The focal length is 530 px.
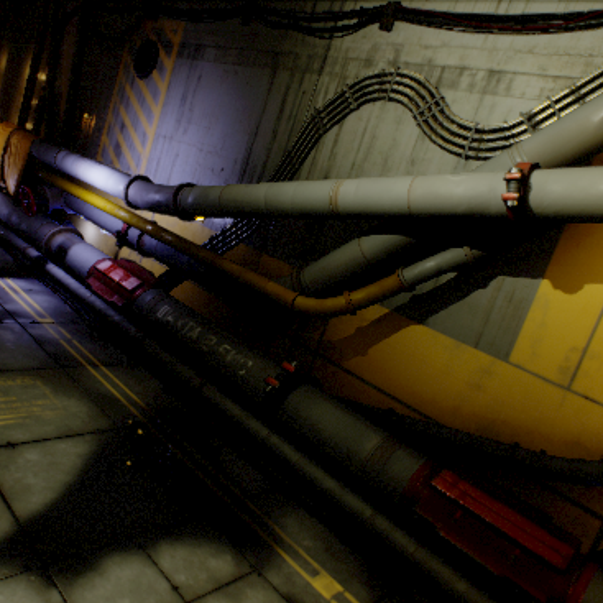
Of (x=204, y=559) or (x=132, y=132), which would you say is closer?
(x=204, y=559)

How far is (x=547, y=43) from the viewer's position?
6.12 meters

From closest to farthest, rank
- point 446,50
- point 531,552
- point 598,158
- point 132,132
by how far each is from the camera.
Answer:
point 531,552, point 598,158, point 446,50, point 132,132

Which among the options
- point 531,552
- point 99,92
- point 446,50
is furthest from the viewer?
point 99,92

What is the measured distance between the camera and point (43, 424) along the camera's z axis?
17.5 feet

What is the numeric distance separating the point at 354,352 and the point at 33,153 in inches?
352

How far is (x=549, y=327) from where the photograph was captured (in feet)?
19.7

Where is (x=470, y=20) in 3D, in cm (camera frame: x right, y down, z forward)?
(210, -353, 660)

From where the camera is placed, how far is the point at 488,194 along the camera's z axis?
5.22 metres

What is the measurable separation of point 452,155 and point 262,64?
402cm

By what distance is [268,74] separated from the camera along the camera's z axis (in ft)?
28.7

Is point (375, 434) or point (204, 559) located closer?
point (204, 559)

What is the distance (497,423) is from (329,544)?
2.46 metres

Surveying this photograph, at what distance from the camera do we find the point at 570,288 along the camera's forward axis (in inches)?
232

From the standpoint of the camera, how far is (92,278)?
30.9 feet

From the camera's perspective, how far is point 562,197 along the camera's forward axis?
484cm

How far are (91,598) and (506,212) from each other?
4761mm

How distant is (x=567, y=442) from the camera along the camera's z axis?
5858 mm

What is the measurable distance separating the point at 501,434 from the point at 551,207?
2.71 metres

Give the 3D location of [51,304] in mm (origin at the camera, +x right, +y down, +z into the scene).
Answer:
(-4267, 41, 8666)

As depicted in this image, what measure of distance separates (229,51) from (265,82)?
1259 mm

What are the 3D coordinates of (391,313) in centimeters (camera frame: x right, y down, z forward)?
(118, 13, 717)
